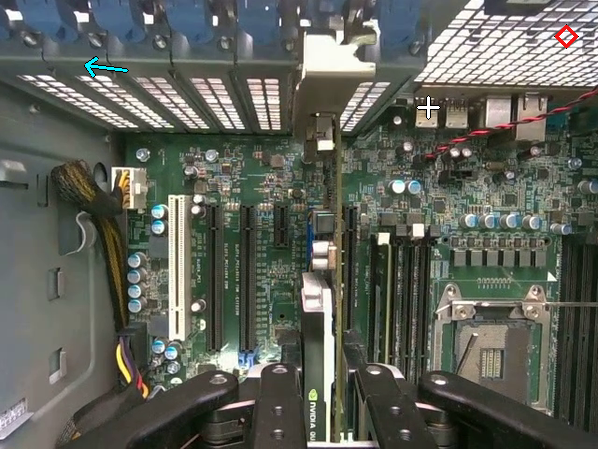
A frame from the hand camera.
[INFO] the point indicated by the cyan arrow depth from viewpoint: 12 cm
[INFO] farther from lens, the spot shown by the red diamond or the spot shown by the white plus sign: the spot shown by the white plus sign
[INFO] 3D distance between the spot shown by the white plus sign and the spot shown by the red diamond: 8 cm
